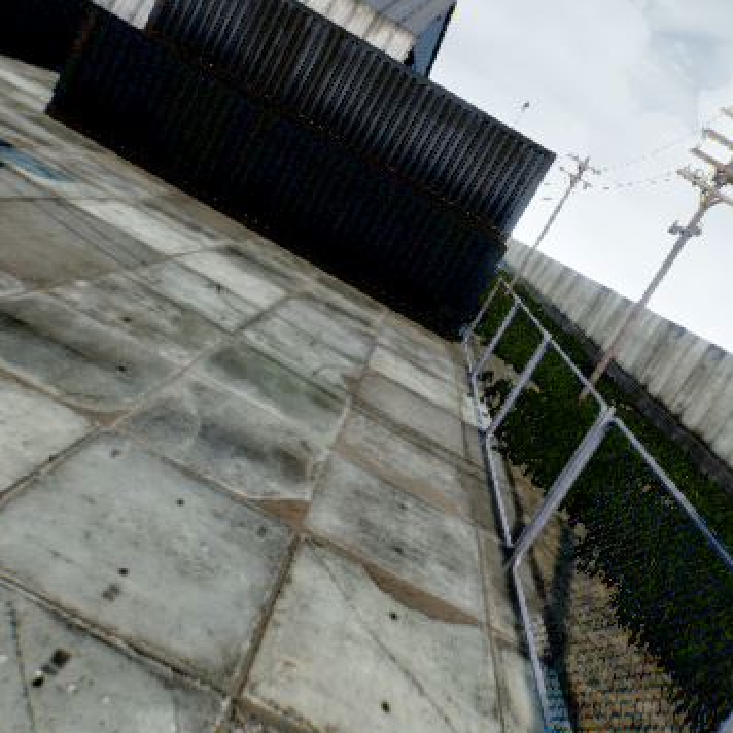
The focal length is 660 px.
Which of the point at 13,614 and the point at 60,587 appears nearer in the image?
the point at 13,614

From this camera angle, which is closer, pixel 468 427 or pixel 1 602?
pixel 1 602

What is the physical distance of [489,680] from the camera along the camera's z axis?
5572mm

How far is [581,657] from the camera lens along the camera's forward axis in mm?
6997

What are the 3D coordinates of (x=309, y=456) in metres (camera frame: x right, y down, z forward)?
(-0.61, 0.99, 7.58)

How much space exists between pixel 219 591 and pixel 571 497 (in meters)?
7.94

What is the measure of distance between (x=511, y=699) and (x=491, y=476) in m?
4.67

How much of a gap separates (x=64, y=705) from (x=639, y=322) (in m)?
30.1

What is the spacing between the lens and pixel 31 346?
6.68 m

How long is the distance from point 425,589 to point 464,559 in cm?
106

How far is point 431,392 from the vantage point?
41.0 feet

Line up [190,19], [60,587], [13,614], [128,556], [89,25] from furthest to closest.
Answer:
[190,19], [89,25], [128,556], [60,587], [13,614]

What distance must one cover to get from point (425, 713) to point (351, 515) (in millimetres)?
2277

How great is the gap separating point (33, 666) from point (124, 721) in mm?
569

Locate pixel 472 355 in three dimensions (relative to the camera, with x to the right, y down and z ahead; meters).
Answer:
(2.96, -0.36, 17.89)

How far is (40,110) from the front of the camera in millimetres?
17553

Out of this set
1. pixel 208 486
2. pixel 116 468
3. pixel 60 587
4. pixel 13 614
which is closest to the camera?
pixel 13 614

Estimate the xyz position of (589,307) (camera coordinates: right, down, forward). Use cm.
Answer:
(1323, -353, 3772)

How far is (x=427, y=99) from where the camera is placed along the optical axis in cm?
1870

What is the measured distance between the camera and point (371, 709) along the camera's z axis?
15.3 ft

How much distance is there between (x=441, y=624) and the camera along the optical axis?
19.5 ft

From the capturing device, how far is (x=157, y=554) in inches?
196
